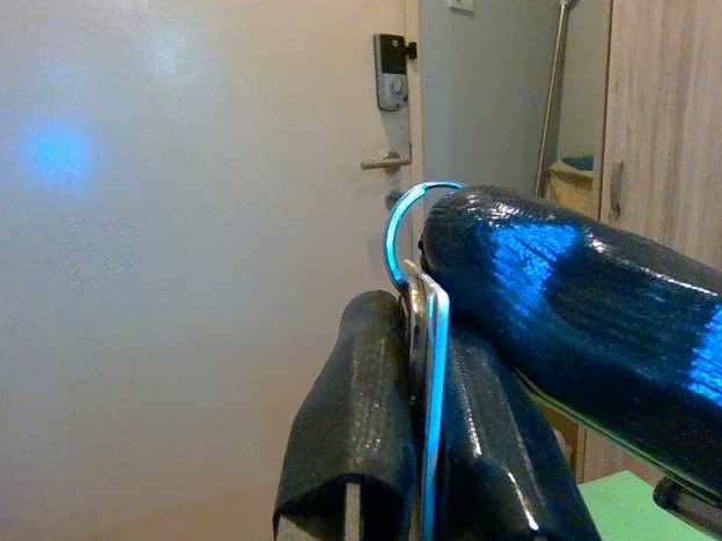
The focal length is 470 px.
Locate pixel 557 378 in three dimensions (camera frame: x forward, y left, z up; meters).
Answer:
(0.074, -0.031, -0.017)

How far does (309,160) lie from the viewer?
0.864m

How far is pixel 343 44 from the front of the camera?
2.829 ft

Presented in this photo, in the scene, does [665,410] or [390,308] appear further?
[390,308]

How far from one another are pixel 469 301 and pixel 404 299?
0.013m

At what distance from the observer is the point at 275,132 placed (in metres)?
0.828

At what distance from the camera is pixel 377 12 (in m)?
0.885

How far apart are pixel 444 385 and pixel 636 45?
977mm

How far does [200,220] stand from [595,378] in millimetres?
792

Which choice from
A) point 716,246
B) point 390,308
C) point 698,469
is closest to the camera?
point 698,469

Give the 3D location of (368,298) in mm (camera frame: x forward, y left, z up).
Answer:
(93, -1, -6)

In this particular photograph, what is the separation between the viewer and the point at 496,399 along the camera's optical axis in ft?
0.209

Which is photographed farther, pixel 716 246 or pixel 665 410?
pixel 716 246

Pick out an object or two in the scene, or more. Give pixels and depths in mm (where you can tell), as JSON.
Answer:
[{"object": "key ring", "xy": [395, 224]}, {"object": "lever handle", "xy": [385, 163], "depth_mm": 926}, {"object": "flat metal key", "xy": [427, 377], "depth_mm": 67}, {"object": "electronic lock", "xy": [391, 72], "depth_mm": 906}]

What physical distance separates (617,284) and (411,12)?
0.980m

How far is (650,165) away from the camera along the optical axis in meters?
0.834

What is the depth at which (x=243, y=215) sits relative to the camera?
2.700ft

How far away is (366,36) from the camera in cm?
88.1
